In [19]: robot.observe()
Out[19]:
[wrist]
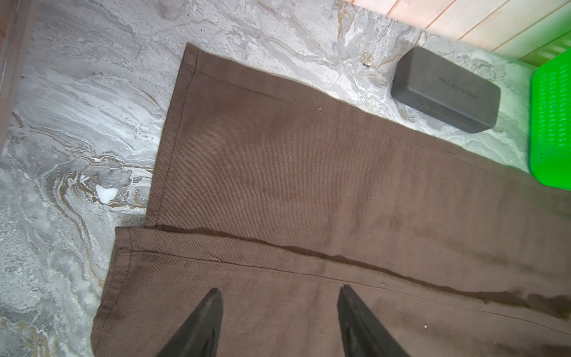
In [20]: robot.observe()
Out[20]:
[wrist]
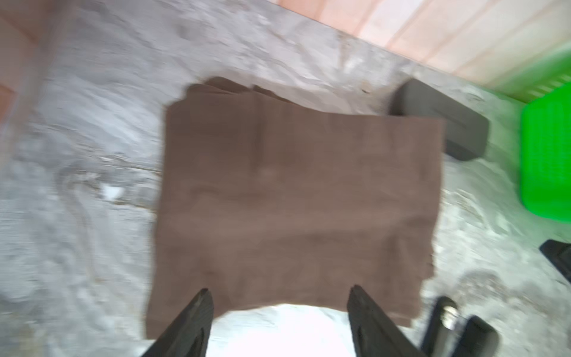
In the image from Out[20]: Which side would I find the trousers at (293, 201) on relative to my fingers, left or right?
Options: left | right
right
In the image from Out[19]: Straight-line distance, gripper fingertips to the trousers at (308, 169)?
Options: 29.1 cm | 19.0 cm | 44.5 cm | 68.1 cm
19.0 cm
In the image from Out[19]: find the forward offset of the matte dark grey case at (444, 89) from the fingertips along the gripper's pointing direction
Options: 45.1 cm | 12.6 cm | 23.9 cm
23.9 cm
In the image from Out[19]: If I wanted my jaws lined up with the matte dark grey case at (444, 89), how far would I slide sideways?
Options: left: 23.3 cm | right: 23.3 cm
right: 23.3 cm
